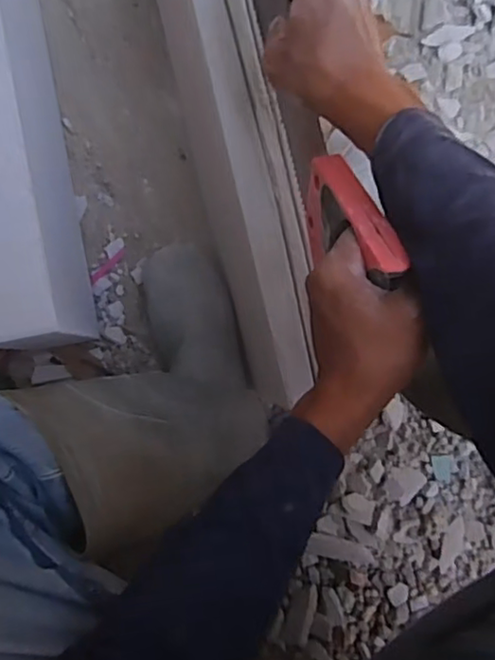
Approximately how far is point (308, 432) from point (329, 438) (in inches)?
0.55

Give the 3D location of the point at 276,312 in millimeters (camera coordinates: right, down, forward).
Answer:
(23, -15, 545)

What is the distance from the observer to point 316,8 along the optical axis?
0.401 meters

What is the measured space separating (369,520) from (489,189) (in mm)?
463

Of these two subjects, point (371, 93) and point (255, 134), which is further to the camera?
point (255, 134)

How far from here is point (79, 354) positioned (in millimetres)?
702

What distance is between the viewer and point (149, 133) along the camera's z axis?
0.721 meters

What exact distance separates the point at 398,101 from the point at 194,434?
0.343 m

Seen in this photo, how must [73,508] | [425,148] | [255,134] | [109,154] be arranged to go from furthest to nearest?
[109,154], [255,134], [73,508], [425,148]

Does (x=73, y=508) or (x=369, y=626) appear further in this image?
(x=369, y=626)

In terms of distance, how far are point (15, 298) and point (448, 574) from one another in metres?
0.580

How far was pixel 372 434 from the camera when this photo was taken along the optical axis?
2.443ft

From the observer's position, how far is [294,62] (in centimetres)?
40.8

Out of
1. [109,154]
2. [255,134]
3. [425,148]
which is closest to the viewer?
[425,148]

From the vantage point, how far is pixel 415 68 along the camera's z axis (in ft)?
2.494

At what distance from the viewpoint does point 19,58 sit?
0.532 m

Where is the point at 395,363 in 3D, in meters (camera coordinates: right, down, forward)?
(0.087, 0.021, 0.380)

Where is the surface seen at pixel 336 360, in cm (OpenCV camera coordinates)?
(5.4, 2.0, 39.2)

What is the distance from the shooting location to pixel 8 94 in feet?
1.653

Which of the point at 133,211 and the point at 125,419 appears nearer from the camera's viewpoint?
the point at 125,419

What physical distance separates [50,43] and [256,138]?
344mm

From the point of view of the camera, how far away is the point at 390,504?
2.415 feet

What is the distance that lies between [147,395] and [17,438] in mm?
181
